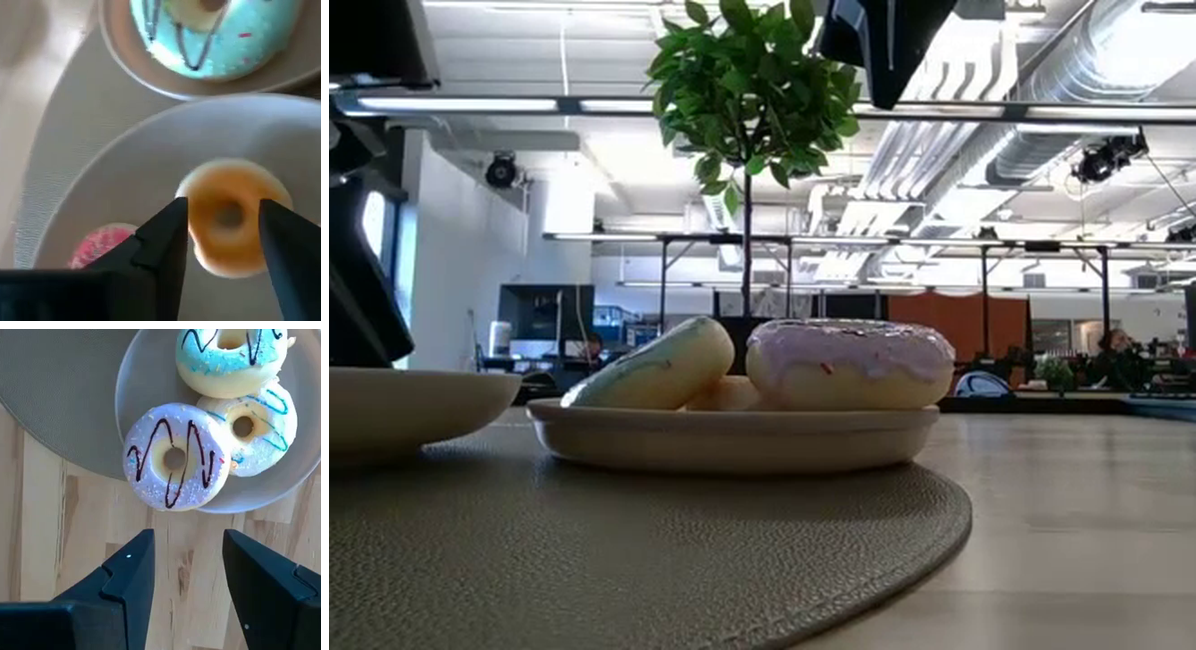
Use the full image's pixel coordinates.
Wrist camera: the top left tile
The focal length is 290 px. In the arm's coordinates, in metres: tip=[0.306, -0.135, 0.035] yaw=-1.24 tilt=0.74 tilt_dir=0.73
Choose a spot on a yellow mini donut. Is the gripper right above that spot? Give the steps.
Yellow mini donut: at (226, 182)
Spot straight below the gripper: (232, 215)
Gap right in the image ≈ 0.000 m
Gap up in the image ≈ 0.012 m
Image right, in the arm's axes = (cos(yaw), sin(yaw)) = (cos(-1.24), sin(-1.24)) = (0.325, -0.946)
Image up, in the arm's axes = (-sin(yaw), cos(yaw)) = (0.946, 0.325)
Move = gap right × image right + gap up × image up = 0.000 × (0.325, -0.946) + 0.012 × (0.946, 0.325) = (0.011, 0.004) m
Goal = tip + move = (0.306, -0.135) + (0.011, 0.004) = (0.317, -0.131) m
Distance to move = √(0.011² + 0.004²) = 0.012 m
Lined up (within 0.02 m)? 0.012 < 0.02, so yes
